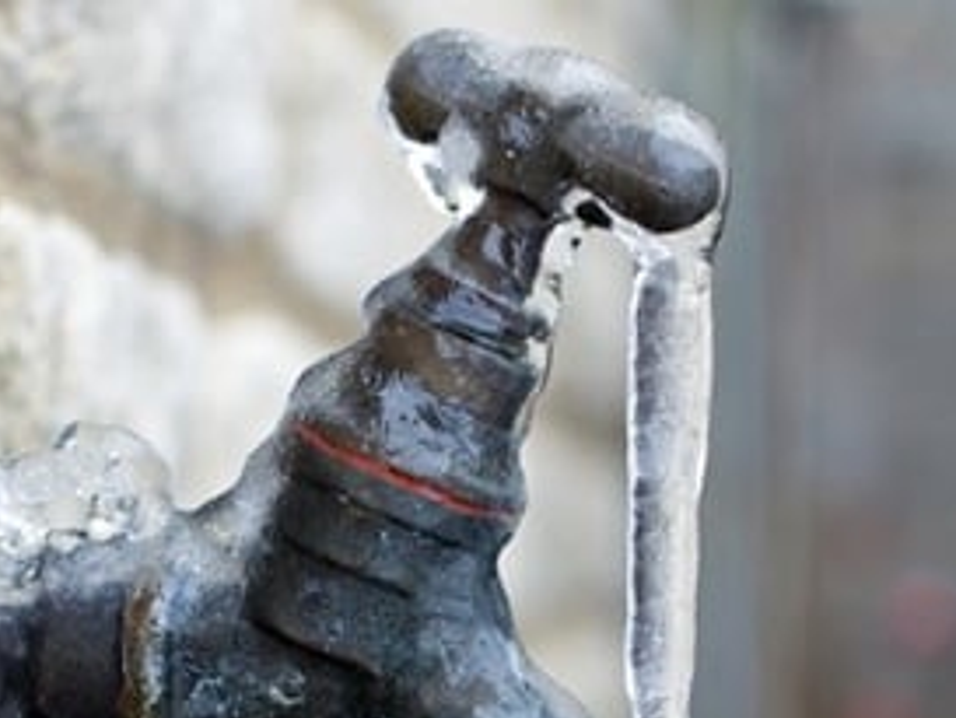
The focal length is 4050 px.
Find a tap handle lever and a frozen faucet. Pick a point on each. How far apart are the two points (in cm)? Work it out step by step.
Tap handle lever: at (555, 131), depth ≈ 54.9 cm
Frozen faucet: at (281, 653), depth ≈ 57.0 cm
Difference across the image ≈ 7.9 cm
Depth difference = 57.0 − 54.9 = 2.1 cm
Straight-line distance = √(difference across the image² + depth difference²) = √(7.9² + 2.1²) = 8.2 cm
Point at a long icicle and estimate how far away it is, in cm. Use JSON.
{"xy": [670, 544], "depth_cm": 56.6}
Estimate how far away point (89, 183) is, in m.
0.706
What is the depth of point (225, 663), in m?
0.573
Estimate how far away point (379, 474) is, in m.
0.553
